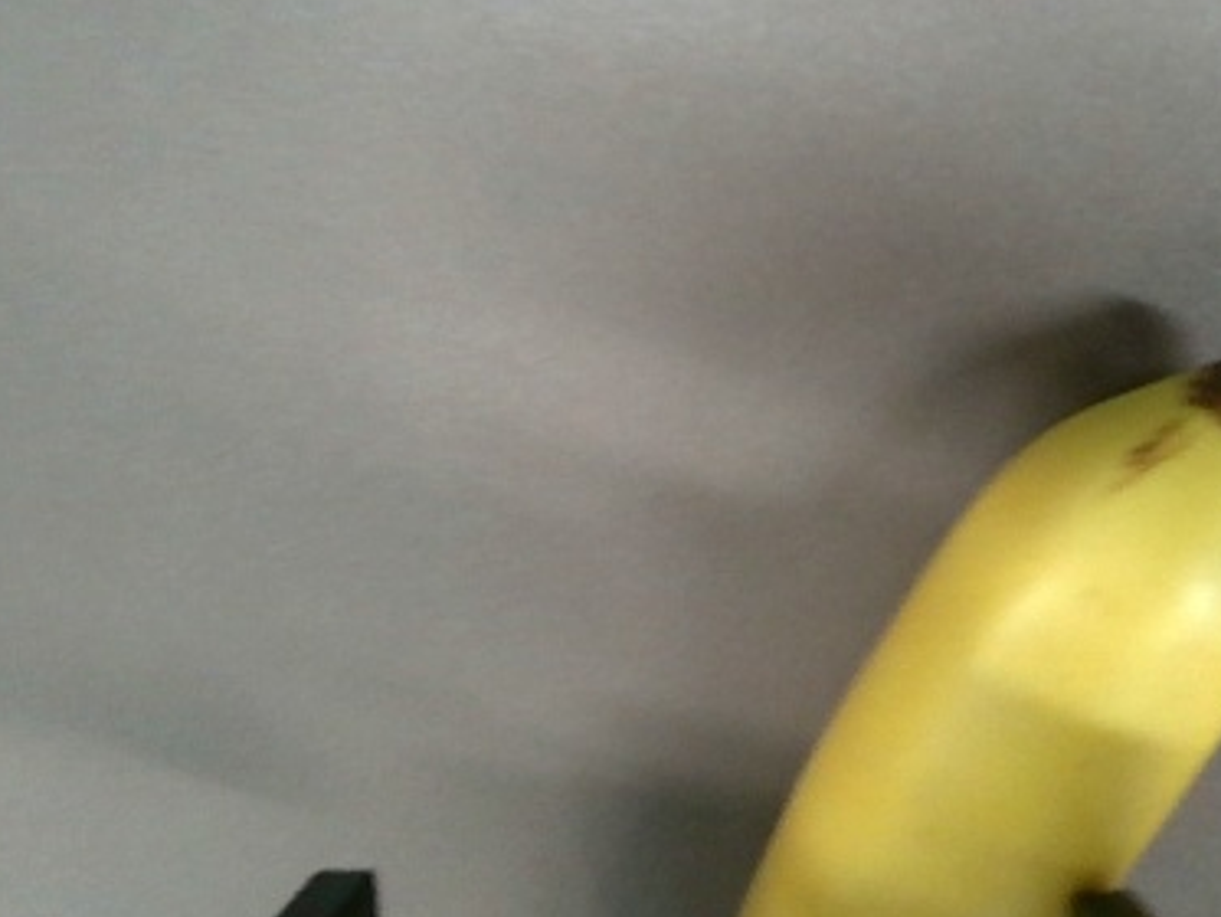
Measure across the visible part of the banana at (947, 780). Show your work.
Actual span ≈ 3.8 cm
Edge pixels: (835, 719), (1122, 877)
Apparent span = √((1122 − 835)² + (877 − 719)²) = 328 px
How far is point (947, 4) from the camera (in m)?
0.14
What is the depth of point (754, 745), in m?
0.18
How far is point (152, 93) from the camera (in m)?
0.15
